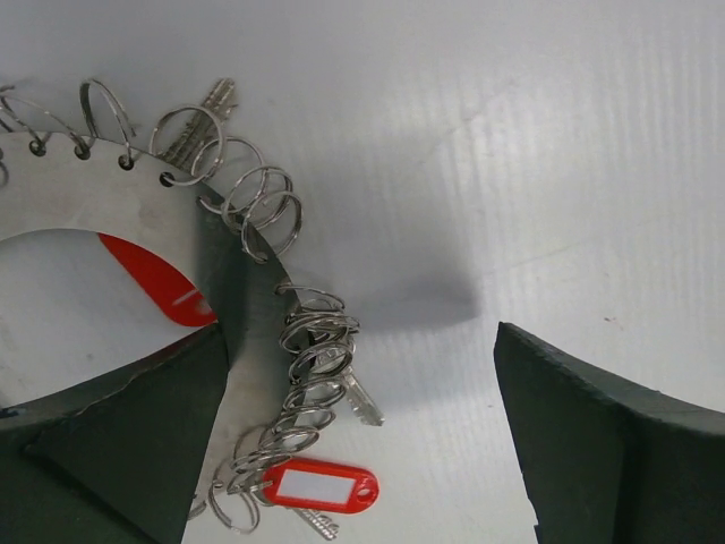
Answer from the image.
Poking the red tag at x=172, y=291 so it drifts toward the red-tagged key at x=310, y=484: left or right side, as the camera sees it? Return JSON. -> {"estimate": "left"}
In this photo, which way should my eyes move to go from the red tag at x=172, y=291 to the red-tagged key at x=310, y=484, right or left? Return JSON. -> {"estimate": "right"}
